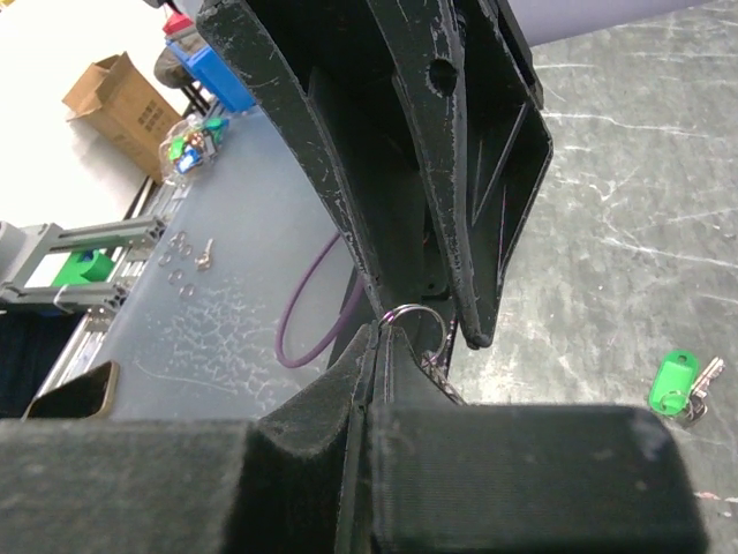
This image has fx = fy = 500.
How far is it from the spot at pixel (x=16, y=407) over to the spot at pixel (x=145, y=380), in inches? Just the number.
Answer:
15.4
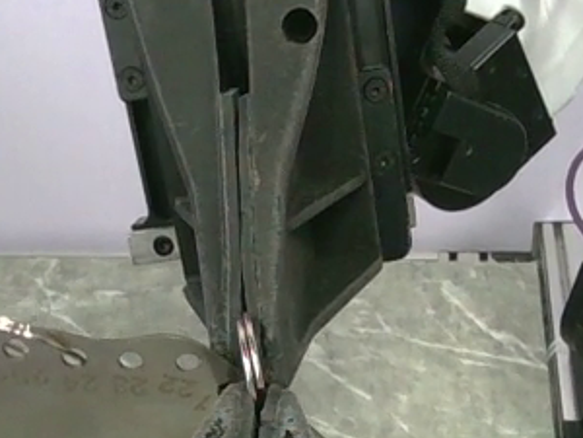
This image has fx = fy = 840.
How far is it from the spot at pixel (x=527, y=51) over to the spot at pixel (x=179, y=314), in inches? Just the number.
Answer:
19.7
